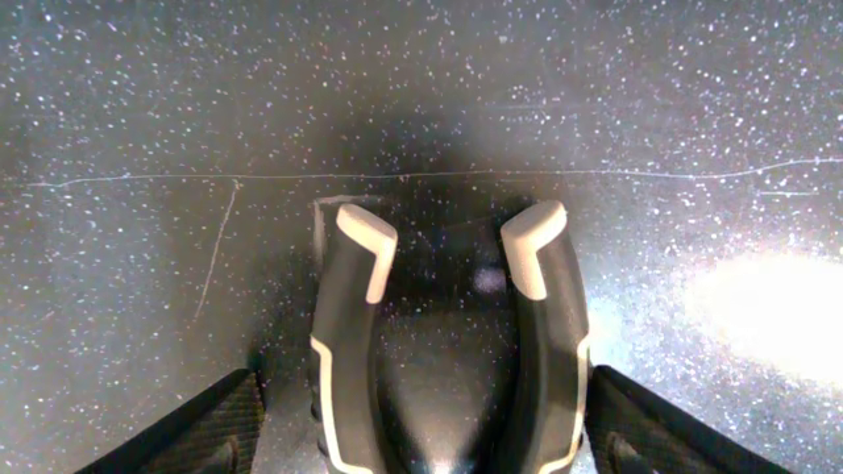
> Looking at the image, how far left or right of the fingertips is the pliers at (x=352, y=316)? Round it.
1 centimetre to the left.
